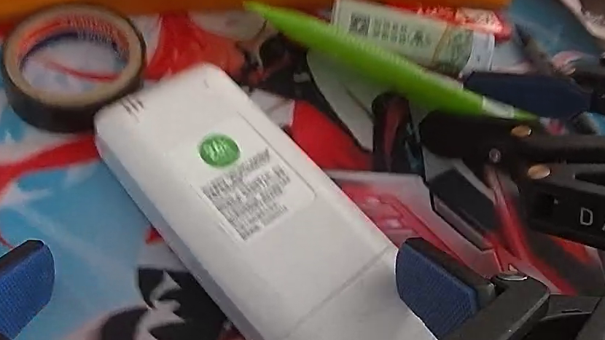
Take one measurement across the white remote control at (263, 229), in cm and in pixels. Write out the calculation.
Real size ≈ 5.3 cm
Opposite edges: (200, 283), (327, 176)
Size in the image = √((327 - 200)² + (283 - 176)²) = 166 px
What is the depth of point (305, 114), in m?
0.216
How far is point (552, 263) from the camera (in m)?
0.186
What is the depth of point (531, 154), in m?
0.163
